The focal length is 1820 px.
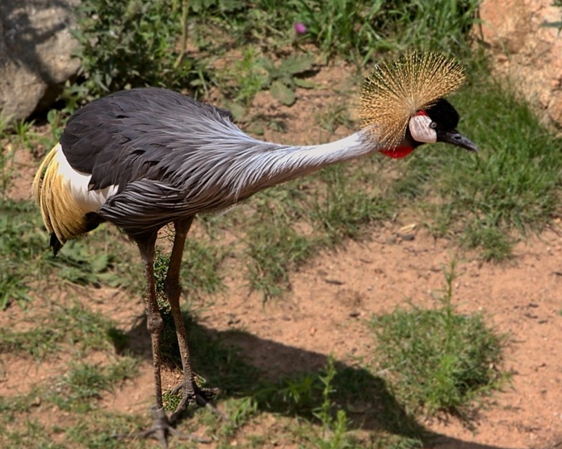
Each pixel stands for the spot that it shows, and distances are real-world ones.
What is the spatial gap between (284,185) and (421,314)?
4.21 feet

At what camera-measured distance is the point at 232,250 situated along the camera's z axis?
25.8 ft

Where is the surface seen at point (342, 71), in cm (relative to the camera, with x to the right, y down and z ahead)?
(32, -80, 948)

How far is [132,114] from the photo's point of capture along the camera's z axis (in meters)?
5.28

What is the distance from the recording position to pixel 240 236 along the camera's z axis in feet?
26.2

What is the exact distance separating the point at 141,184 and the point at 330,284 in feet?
8.82

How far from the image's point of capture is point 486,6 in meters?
9.19

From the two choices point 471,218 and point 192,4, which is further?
point 192,4

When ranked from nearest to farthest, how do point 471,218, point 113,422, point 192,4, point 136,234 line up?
point 136,234
point 113,422
point 471,218
point 192,4

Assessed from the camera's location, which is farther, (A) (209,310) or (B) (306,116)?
(B) (306,116)

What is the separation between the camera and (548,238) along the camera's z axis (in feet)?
26.4

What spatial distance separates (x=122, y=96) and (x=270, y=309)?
85.3 inches

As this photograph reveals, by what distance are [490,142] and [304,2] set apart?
5.71 feet

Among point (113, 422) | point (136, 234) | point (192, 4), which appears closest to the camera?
point (136, 234)

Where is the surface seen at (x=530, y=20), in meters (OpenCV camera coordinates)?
(1.21, -0.99, 8.79)

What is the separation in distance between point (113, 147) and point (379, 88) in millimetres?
908

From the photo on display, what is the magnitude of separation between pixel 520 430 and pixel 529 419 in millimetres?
73

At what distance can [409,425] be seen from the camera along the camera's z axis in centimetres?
667

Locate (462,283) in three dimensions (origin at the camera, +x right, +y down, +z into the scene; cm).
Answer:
(76, 25, 766)

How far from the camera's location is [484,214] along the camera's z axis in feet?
26.6

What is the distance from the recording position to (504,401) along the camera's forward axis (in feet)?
22.3

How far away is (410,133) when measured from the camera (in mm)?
4694
